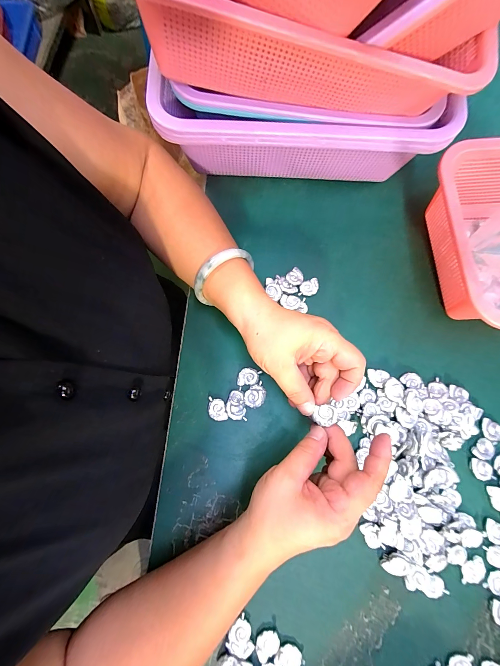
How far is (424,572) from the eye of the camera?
0.256 metres

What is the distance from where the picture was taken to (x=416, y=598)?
256 mm

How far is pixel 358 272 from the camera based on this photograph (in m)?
0.330

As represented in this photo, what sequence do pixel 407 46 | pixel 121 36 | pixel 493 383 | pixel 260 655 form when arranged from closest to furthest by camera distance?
pixel 407 46 < pixel 260 655 < pixel 493 383 < pixel 121 36

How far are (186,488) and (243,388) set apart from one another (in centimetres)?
11.5

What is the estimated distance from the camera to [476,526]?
26.9 centimetres

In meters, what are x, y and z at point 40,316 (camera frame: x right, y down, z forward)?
(-0.119, -0.009, 0.152)

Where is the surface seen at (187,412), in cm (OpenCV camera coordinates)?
(-6.7, 8.5, 28.8)

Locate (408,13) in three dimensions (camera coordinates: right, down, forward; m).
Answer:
(0.109, -0.221, 0.201)

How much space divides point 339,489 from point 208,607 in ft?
0.423

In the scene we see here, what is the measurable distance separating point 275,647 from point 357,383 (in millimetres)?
252

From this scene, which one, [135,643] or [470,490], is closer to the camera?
[135,643]

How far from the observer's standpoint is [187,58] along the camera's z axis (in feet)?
0.745

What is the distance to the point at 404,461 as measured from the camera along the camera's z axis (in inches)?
10.82

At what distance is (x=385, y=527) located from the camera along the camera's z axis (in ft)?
0.855

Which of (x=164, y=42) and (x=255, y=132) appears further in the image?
(x=255, y=132)

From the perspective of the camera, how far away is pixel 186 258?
0.899ft

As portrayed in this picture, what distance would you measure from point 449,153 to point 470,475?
0.328 meters

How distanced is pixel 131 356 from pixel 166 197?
0.541ft

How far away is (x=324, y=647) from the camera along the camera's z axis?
244 millimetres

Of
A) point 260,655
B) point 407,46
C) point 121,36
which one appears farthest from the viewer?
point 121,36

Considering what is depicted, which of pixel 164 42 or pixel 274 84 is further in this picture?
pixel 274 84

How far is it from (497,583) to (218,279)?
1.278 feet
